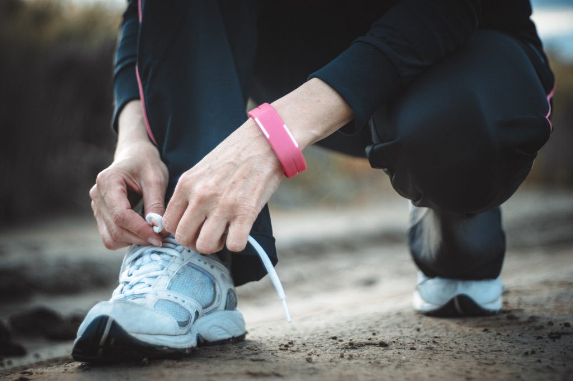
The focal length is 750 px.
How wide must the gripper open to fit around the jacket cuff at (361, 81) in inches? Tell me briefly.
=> I'd put it at 2.9 in.
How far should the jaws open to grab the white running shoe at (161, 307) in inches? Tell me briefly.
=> Somewhere near 3.9 in.
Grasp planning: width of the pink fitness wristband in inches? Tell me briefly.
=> Roughly 0.7 in.
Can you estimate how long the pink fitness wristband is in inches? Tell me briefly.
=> Approximately 2.4 in.
